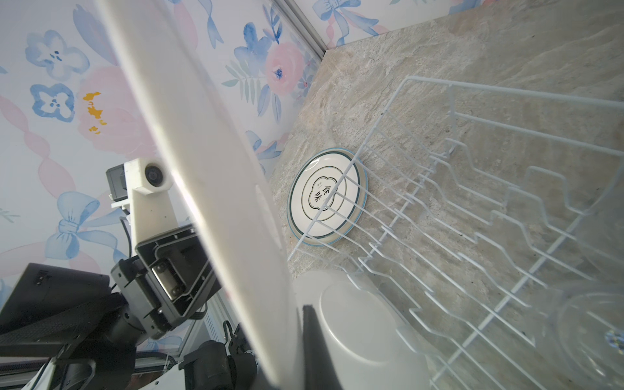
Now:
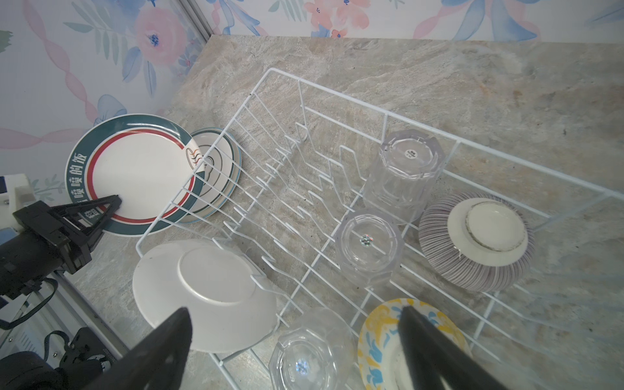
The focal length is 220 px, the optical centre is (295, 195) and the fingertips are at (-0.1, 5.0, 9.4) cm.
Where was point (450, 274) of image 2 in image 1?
out of view
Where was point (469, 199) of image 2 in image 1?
out of view
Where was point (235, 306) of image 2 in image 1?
[381, 366]
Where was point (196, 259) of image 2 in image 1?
[334, 297]
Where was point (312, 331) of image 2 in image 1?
out of view
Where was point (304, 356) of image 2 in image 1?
out of view
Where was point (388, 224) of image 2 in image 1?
out of view
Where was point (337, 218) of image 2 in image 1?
[519, 266]
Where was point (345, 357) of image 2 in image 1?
out of view
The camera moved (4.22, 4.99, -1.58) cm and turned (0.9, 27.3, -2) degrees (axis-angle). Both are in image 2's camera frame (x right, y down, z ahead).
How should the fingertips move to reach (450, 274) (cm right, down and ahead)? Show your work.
In image 1: out of view, so can't triangulate
Depth by eye ≈ 24.8 cm
Right of the camera ≈ 17.7 cm
Down from the camera ≈ 8.5 cm
From the fingertips = (right, down, depth) - fingertips = (17.7, 8.5, 24.8) - (-0.1, 5.0, 9.4) = (17.8, 3.5, 15.4) cm
Between the fingers? no
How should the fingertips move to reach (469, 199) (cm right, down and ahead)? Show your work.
In image 1: out of view, so can't triangulate
Depth by eye ≈ 24.9 cm
Right of the camera ≈ 19.9 cm
Down from the camera ≈ 0.4 cm
From the fingertips = (right, down, depth) - fingertips = (19.9, 0.4, 24.9) - (-0.1, 5.0, 9.4) = (20.0, -4.6, 15.5) cm
Between the fingers? no
